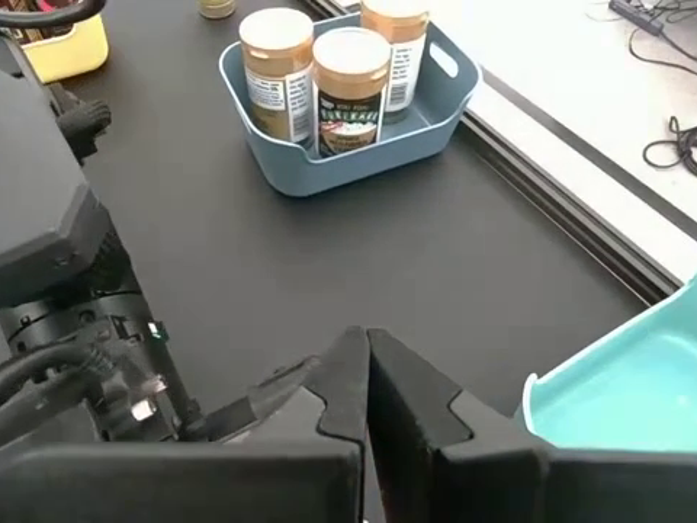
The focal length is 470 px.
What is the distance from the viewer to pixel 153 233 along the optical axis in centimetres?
38.9

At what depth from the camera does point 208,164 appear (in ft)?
1.432

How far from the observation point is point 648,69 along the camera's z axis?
2.065 metres

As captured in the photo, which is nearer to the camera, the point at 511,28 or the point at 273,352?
the point at 273,352

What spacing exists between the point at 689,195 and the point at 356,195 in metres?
1.691

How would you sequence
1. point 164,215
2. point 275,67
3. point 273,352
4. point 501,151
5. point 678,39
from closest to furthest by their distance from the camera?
point 273,352 < point 275,67 < point 164,215 < point 501,151 < point 678,39

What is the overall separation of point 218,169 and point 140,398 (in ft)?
1.041

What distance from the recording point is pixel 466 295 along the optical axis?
0.370 meters

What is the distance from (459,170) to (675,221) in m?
1.498

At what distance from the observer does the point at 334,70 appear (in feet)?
1.127

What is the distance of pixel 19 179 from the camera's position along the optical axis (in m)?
0.120

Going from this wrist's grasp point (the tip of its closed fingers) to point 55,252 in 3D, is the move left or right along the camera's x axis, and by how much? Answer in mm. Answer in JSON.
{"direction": "left", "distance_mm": 86}

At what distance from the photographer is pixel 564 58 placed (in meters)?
2.091

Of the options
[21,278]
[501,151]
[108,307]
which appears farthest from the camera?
[501,151]

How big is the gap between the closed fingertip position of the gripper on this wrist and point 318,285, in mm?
261

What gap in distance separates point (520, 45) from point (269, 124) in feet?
6.877

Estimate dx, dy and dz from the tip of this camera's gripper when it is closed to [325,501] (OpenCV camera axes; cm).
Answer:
(-0.7, -0.1, -7.5)

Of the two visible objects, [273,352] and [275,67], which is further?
[275,67]

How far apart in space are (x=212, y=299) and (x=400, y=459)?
0.303 metres

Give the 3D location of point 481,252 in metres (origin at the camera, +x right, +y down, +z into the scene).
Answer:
(0.110, -0.008, 0.395)

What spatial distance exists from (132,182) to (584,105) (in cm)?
195.3

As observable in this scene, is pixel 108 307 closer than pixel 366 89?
Yes

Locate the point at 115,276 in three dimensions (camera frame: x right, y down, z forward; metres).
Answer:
(-0.097, 0.006, 0.189)

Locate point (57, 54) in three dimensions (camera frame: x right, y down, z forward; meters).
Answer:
(-0.300, -0.213, 0.465)

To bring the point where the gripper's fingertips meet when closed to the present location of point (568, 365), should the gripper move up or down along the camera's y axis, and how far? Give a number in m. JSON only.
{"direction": "down", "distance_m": 0.044}

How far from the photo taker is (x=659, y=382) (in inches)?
13.18

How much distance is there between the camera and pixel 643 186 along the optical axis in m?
1.667
